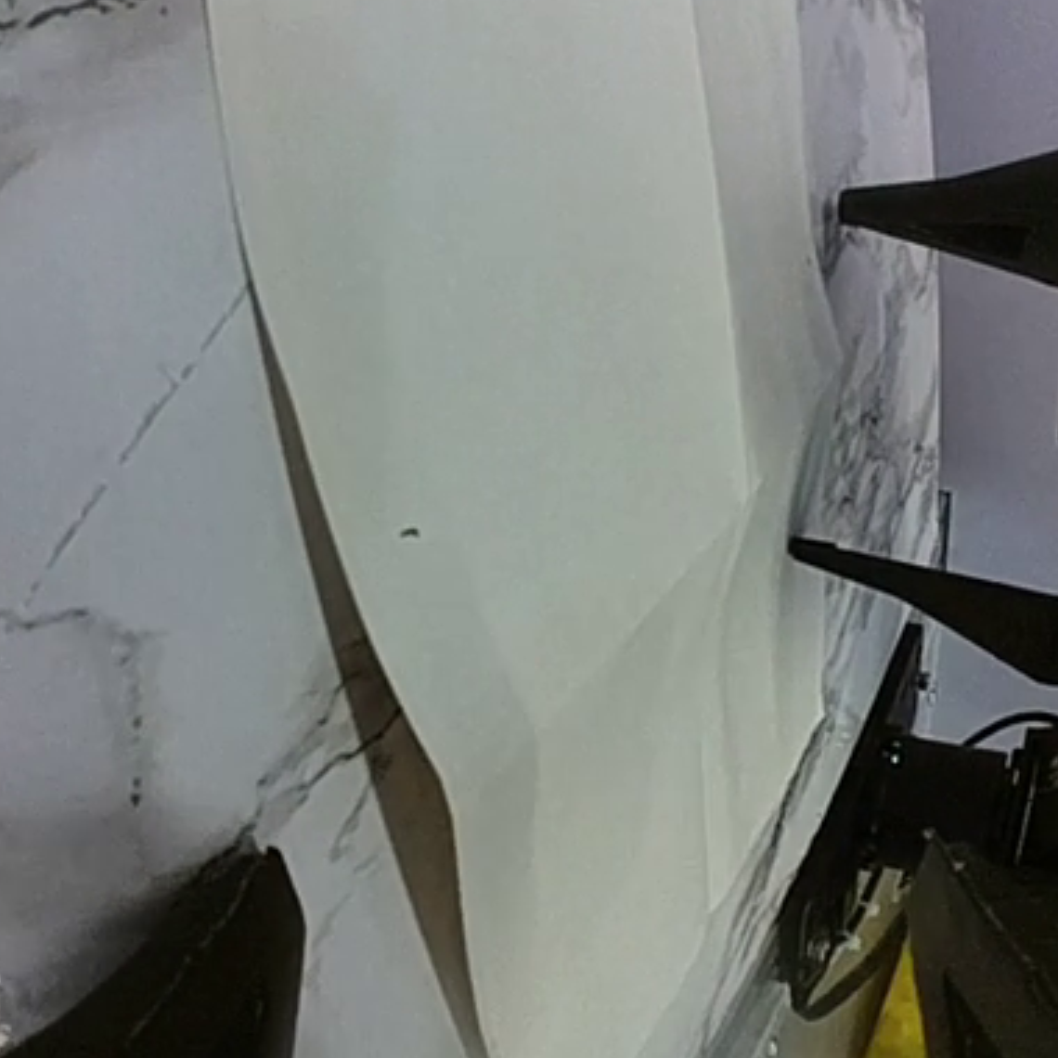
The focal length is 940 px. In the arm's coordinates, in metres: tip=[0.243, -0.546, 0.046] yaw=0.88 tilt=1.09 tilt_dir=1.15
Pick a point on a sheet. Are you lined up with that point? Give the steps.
Sheet: at (544, 316)
Spot straight below the gripper: (365, 818)
Offset right in the picture ≈ 0.045 m
Offset up in the picture ≈ 0.060 m
Picture right, in the arm's axes = (cos(yaw), sin(yaw)) = (cos(0.88), sin(0.88)) = (0.637, 0.771)
Picture up, in the arm's axes = (-sin(yaw), cos(yaw)) = (-0.771, 0.637)
Move = offset right × picture right + offset up × picture up = 0.045 × (0.637, 0.771) + 0.060 × (-0.771, 0.637) = (-0.018, 0.073) m
New position = tip + move = (0.243, -0.546) + (-0.018, 0.073) = (0.225, -0.473) m
Distance to move = √((-0.018)² + 0.073²) = 0.075 m
Lined up (within 0.02 m)? 0.075 ≥ 0.02, so no
